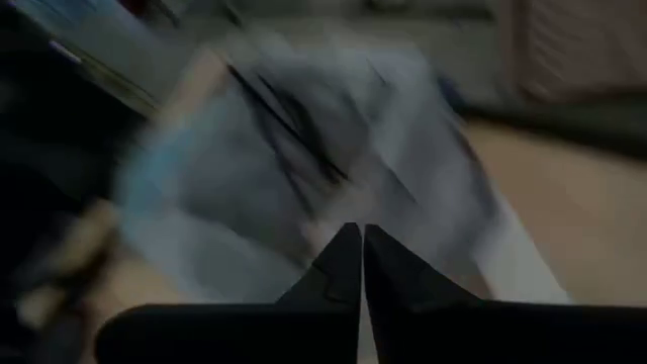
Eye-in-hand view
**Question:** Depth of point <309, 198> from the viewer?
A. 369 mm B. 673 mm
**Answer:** A

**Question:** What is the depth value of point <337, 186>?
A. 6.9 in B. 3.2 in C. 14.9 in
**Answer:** C

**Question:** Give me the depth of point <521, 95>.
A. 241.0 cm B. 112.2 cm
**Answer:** B

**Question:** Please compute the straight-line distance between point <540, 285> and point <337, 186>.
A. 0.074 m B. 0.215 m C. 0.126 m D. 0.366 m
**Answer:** B

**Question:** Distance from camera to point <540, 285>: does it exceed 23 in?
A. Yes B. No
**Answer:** B

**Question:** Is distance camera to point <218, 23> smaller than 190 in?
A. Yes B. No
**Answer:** A

